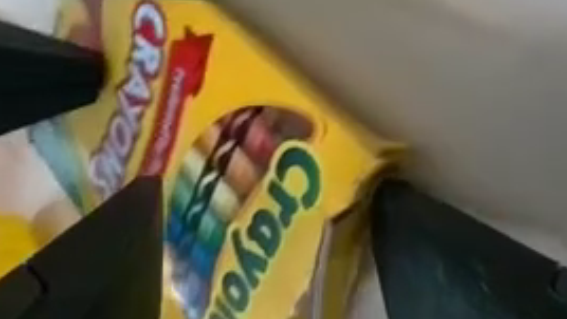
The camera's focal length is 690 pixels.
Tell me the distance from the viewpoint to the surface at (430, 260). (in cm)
8.8
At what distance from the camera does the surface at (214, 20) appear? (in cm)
11.7
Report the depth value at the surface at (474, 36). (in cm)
9.3
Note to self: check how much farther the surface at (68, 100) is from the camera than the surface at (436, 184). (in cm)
3.7
